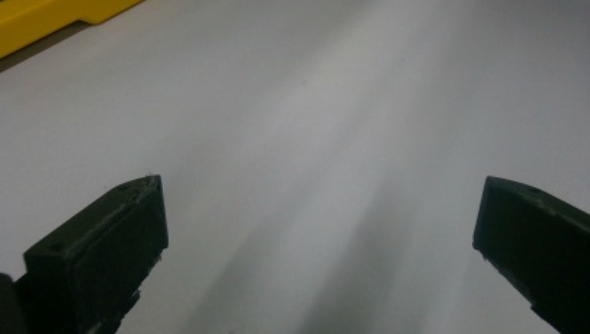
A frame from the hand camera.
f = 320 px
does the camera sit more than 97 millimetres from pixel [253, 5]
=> Yep.
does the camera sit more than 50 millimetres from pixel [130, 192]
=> Yep.
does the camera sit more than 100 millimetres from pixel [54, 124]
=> Yep.
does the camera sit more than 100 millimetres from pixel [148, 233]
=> Nope.
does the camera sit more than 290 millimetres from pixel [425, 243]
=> Nope.
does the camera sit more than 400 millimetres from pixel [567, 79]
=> Nope.
